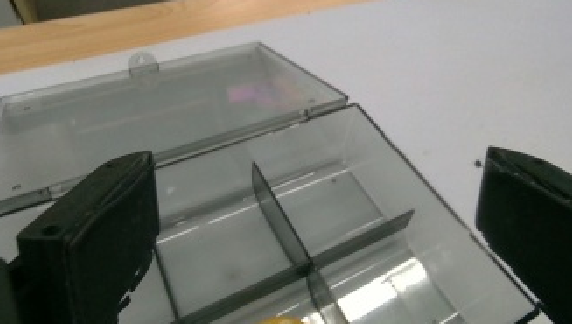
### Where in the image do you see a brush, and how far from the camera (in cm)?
not in this picture

### Locate the box with one point.
(327, 198)

### Quick check: how far is the spot at pixel (140, 74) from the spot at pixel (338, 212), in cm? Leave out the unit.
16.8

### Depth reading at the spot at pixel (196, 95), in cm? Leave out the unit.
25.7

